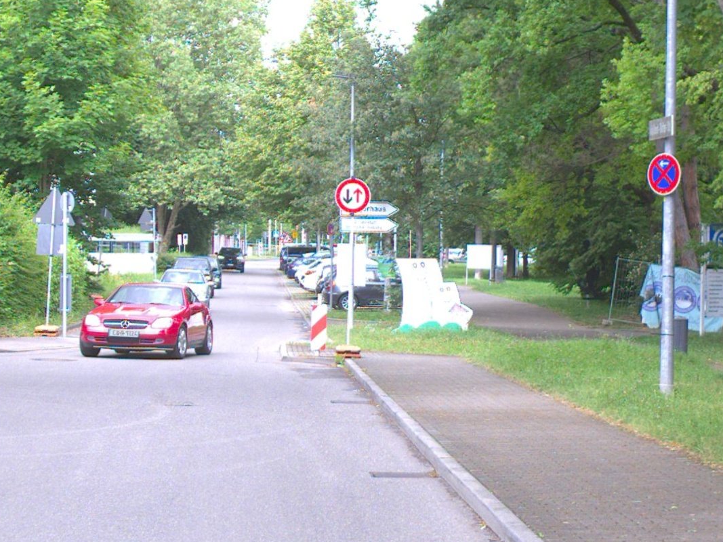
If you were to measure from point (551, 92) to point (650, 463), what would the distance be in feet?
140

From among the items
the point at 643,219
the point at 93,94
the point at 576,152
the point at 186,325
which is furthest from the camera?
the point at 643,219

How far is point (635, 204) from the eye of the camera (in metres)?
77.0

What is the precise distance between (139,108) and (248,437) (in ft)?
132

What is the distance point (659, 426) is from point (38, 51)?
41590 mm

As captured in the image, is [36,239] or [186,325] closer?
[186,325]

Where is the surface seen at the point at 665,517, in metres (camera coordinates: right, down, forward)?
(1.81, 1.46, 13.86)

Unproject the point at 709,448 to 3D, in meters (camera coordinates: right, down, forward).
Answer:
(2.73, 1.38, 18.28)

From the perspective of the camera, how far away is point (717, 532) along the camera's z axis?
510 inches

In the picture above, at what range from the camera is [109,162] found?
6069cm

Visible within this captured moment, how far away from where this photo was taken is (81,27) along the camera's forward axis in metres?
60.6

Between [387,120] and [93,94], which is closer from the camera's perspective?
[387,120]

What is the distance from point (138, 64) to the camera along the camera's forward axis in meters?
63.1

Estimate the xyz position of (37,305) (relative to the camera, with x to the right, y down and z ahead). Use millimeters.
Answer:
(-6726, 723, 48027)

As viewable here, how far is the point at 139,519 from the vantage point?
14556mm

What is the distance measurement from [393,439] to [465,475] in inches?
173

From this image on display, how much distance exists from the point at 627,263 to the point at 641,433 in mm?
56957

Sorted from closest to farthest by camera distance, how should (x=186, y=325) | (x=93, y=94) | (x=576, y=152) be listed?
1. (x=186, y=325)
2. (x=93, y=94)
3. (x=576, y=152)

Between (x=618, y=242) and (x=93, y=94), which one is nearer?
(x=93, y=94)

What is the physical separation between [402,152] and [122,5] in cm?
889

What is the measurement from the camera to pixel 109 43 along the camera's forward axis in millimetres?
60317

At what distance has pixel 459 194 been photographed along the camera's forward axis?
55.6m

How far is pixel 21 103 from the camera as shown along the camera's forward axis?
6019 cm
